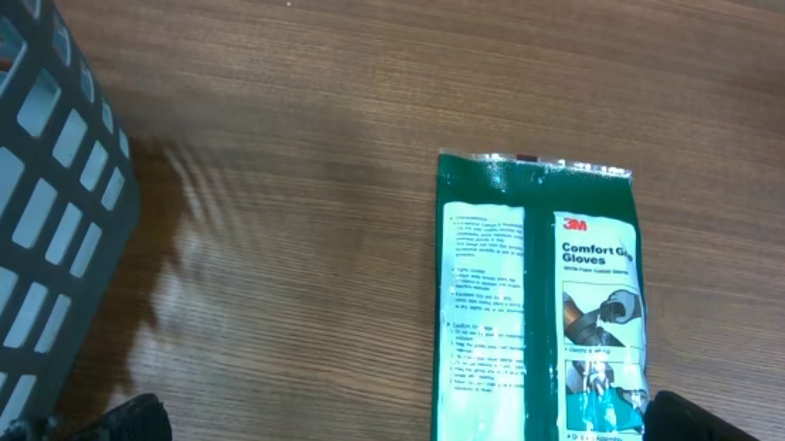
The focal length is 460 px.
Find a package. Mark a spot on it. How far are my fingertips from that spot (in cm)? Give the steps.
Where the fingertips would meet: at (405, 419), depth ≈ 9.5 cm
Package: at (540, 352), depth ≈ 26.5 cm
Forward = object depth - fingertip depth = 26.5 - 9.5 = 17.0 cm
Right of the fingertips ≈ 7.6 cm
Down from the fingertips ≈ 2.1 cm
Distance = √(forward² + right² + down²) = √(17.0² + 7.6² + 2.1²) = 18.7 cm
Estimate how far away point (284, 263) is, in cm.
28.2
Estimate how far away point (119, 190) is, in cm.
23.8
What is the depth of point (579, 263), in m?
0.28
